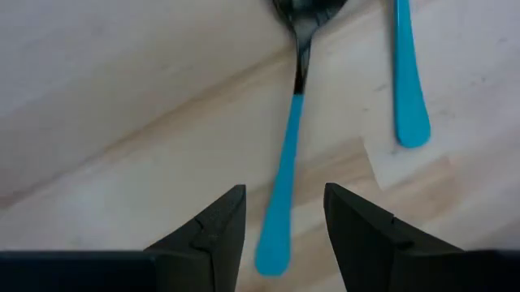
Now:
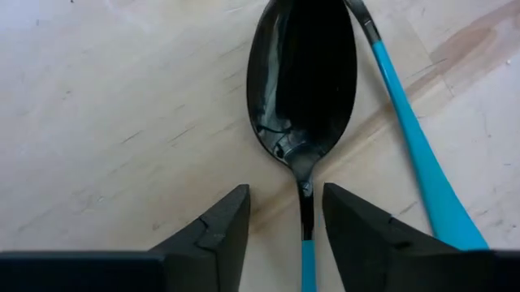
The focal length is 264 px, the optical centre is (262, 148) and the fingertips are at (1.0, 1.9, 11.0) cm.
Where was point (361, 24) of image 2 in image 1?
out of view
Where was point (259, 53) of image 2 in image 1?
out of view
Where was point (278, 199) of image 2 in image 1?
[278, 58]
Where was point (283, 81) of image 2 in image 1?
out of view
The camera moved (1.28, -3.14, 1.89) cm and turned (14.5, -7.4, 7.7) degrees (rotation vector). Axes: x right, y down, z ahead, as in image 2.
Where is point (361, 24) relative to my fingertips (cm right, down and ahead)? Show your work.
Same point in image 1: out of view, so can't triangulate
Depth by eye ≈ 9.9 cm
Right of the camera = (x - centre x) × depth / focal length = (361 - 262) × 9.9 / 264 = 3.7 cm
Down from the camera = (y - centre y) × depth / focal length = (24 - 148) × 9.9 / 264 = -4.7 cm
From the fingertips = (right, down, depth) - fingertips = (3.7, -4.7, 9.9) - (1.0, 1.9, 11.0) = (2.7, -6.6, -1.1) cm
Would the fingertips close on that exact spot? no
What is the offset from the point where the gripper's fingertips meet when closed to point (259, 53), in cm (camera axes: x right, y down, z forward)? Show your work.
Same point in image 1: out of view, so can't triangulate
Depth by eye ≈ 9.0 cm
Right of the camera = (x - centre x) × depth / focal length = (259 - 262) × 9.0 / 264 = -0.1 cm
Down from the camera = (y - centre y) × depth / focal length = (53 - 148) × 9.0 / 264 = -3.2 cm
From the fingertips = (right, down, depth) - fingertips = (-0.1, -3.2, 9.0) - (1.0, 1.9, 11.0) = (-1.1, -5.1, -2.0) cm
Would the fingertips close on that exact spot? no
